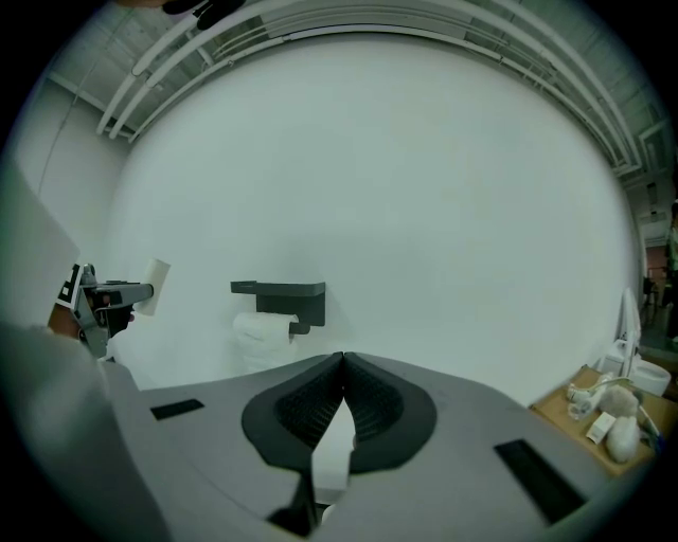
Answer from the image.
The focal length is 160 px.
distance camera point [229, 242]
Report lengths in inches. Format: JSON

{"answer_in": 14.4}

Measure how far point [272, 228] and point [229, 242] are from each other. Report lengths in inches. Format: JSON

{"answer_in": 5.3}

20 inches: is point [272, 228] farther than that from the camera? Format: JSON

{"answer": false}

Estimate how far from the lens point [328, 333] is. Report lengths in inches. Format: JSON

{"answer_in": 13.4}

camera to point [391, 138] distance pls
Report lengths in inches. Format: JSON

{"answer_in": 13.5}

